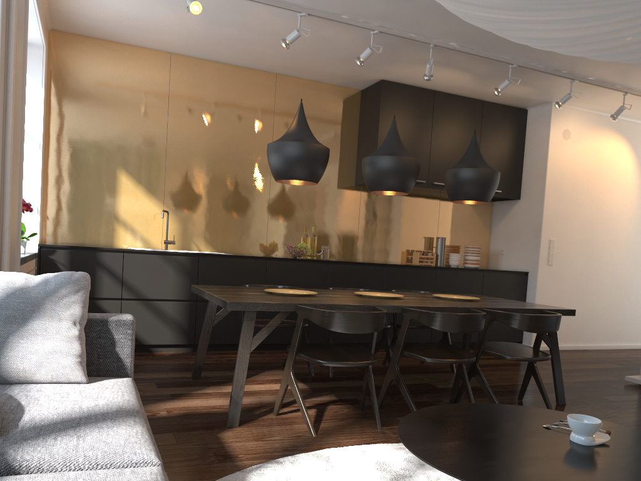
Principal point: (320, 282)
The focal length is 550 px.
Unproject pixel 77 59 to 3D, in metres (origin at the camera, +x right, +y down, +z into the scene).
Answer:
(-2.21, -2.02, 5.03)

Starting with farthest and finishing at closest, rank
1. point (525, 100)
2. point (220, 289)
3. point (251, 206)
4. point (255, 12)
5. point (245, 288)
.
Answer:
point (525, 100)
point (251, 206)
point (255, 12)
point (245, 288)
point (220, 289)

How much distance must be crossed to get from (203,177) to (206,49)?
1191 millimetres

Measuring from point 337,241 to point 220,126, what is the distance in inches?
68.7

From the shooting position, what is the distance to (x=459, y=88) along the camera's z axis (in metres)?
5.89

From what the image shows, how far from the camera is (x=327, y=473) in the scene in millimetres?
2415

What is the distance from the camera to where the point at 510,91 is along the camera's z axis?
19.2 ft

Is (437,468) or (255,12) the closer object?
(437,468)

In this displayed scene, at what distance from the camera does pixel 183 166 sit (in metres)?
5.47

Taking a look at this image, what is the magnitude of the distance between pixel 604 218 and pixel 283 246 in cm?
385

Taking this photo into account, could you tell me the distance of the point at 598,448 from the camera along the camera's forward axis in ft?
5.10

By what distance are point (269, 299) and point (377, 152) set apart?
4.44ft

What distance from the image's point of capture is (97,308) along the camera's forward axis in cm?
461

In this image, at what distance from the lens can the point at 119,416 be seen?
1.72 meters

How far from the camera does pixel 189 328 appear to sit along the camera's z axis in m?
4.91

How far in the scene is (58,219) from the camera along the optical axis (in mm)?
5069

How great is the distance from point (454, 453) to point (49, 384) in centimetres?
142

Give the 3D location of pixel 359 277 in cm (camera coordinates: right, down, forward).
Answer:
(39, -4, 554)

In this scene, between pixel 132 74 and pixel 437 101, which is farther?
pixel 437 101

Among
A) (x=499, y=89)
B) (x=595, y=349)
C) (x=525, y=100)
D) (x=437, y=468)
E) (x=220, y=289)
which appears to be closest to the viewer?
(x=437, y=468)

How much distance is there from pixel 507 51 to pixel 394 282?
2.36 m

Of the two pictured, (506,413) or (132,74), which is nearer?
(506,413)

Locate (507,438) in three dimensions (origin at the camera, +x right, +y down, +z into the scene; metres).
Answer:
(0.54, 0.45, 1.59)
